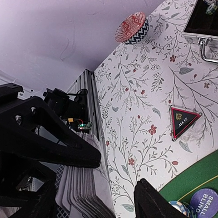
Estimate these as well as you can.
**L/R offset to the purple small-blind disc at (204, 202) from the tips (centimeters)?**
15 centimeters right.

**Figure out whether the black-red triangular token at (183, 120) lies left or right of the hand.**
Right, that's it.

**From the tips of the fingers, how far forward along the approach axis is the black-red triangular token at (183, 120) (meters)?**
0.14 meters.

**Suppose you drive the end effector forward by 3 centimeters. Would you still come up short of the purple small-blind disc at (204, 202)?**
nope

